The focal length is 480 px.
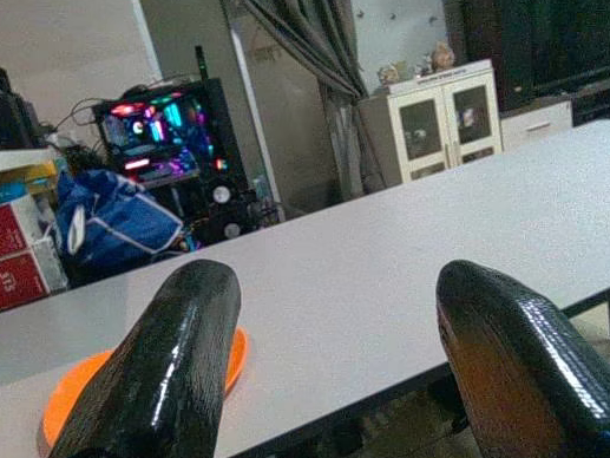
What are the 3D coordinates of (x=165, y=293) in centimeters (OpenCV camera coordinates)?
(-2.4, 1.1, 8.1)

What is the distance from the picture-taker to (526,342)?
6.9cm

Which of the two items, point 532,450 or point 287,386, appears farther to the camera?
point 287,386

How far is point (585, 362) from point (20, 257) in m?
1.021

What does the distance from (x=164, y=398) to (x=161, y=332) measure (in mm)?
12

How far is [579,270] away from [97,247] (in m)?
0.869

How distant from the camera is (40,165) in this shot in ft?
3.351

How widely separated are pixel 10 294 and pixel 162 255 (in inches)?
11.76

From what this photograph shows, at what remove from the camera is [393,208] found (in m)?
0.908

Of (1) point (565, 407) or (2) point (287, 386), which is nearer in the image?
(1) point (565, 407)

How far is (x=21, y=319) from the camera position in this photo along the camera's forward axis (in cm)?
80.0

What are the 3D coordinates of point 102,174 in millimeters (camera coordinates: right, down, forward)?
(-444, -119, 1042)

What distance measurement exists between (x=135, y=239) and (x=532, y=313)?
1.032 metres

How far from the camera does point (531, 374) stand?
65 mm

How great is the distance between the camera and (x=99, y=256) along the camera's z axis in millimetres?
995

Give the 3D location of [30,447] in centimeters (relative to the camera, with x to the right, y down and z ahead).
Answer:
(-25.3, 20.1, 42.9)

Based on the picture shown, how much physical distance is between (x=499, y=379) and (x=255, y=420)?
0.359 metres

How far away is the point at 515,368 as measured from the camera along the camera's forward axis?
0.227 feet

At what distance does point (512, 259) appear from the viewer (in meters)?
0.579

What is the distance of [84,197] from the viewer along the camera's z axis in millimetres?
1013
